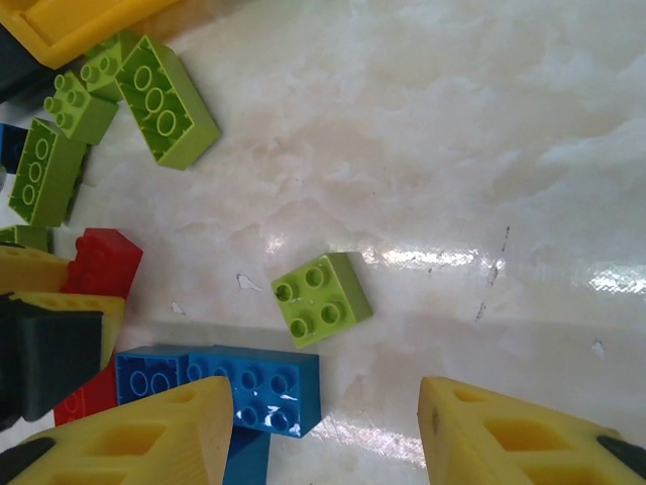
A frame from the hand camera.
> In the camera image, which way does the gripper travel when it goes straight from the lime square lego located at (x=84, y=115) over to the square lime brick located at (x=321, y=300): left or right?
Right.
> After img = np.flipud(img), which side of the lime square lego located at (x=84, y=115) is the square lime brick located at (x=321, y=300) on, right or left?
Right.
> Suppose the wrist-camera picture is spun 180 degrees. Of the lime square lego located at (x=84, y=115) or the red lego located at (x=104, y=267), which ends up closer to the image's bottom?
The lime square lego.
